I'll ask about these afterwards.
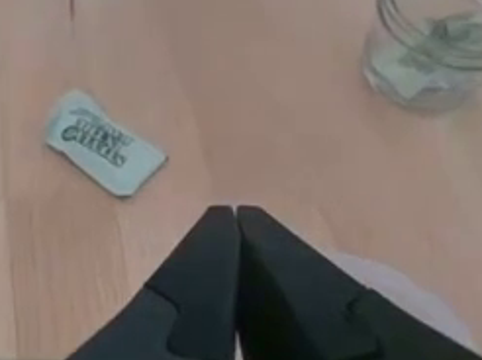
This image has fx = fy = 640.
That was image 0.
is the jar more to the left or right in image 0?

right

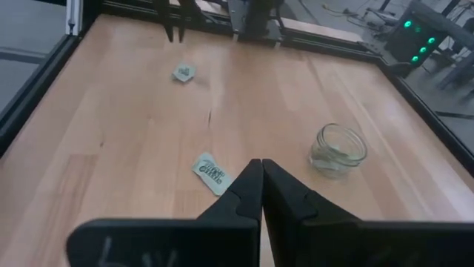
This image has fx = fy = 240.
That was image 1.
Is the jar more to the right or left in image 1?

right

